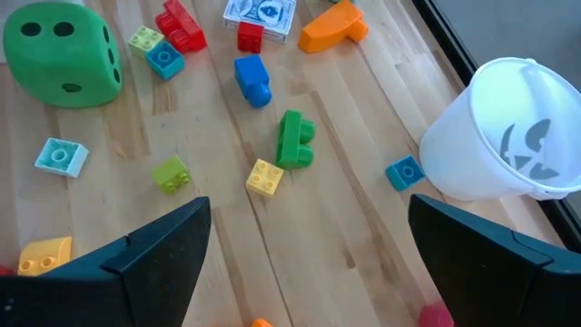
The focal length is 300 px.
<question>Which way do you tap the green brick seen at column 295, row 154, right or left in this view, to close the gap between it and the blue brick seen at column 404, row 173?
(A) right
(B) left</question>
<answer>A</answer>
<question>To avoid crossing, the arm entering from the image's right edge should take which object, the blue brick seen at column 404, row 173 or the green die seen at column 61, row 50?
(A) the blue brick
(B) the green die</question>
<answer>A</answer>
